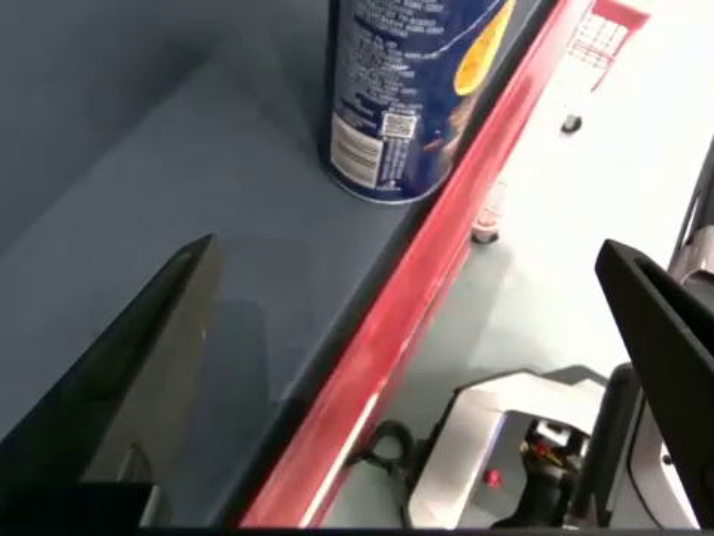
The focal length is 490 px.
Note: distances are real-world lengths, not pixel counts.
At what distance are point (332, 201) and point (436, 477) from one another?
2.516 feet

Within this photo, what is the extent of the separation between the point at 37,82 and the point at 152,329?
0.236 metres

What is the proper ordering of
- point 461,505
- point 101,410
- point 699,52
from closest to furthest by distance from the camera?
point 101,410
point 461,505
point 699,52

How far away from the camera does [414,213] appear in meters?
0.236

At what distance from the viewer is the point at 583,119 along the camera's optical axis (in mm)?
1512

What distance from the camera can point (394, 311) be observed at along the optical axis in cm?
22.3

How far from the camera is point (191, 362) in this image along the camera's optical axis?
104mm

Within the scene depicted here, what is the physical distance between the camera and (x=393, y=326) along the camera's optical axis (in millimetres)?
225

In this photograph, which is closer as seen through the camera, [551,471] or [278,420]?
[278,420]

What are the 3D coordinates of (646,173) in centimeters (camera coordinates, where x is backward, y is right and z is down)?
(-146.9, 89.4, -29.1)

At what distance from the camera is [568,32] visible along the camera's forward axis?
1.074 feet

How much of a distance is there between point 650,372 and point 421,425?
41.31 inches

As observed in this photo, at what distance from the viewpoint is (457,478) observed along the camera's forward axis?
0.868m

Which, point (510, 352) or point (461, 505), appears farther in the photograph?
point (510, 352)

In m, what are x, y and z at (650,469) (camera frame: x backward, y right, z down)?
(-0.329, 0.206, 0.142)

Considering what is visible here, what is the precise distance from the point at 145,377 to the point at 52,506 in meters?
0.024

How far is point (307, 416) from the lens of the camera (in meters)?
0.193

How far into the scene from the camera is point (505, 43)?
28.6cm

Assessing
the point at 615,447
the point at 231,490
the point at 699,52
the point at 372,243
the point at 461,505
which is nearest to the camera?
the point at 231,490

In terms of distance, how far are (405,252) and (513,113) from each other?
12.4 cm

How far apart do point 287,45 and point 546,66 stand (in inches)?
6.58

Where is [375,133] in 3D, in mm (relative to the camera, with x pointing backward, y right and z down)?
(-199, 8, -54)

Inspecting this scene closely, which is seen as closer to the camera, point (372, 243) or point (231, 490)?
point (231, 490)
